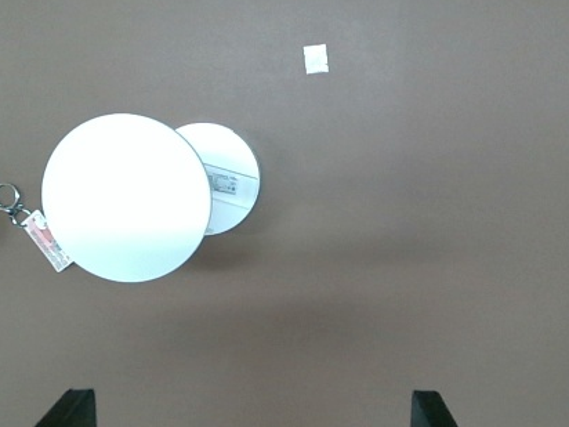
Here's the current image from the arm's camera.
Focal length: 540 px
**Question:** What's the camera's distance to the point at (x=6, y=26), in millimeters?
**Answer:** 565

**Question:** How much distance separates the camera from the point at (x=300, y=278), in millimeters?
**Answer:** 611

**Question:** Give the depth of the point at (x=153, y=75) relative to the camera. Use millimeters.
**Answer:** 575

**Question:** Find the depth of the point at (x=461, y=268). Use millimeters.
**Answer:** 611

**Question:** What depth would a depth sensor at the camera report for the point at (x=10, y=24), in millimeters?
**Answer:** 565

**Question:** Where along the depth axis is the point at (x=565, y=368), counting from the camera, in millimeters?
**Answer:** 630

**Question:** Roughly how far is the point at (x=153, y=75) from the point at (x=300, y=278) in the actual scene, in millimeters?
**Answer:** 276

